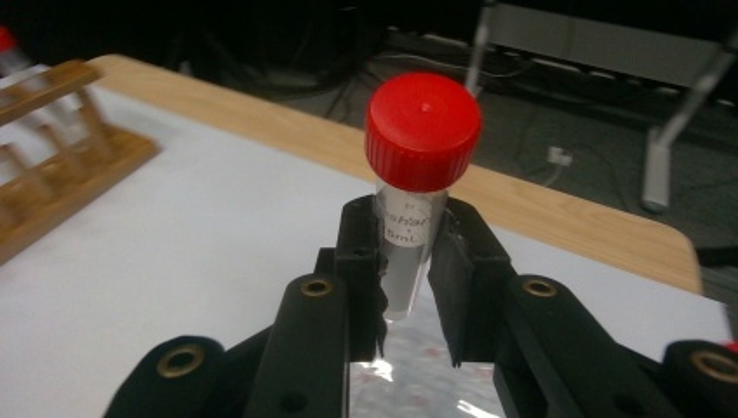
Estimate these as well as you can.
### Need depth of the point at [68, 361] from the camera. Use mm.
Roughly 245 millimeters.

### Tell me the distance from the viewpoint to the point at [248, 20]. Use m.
Depth: 1.389 meters.

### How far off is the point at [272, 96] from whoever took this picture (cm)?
Roughly 157.9 centimeters from the viewpoint.

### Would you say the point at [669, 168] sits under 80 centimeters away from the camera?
no

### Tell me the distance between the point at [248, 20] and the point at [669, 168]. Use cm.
It comes to 163.0 centimeters.

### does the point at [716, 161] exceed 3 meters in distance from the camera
no

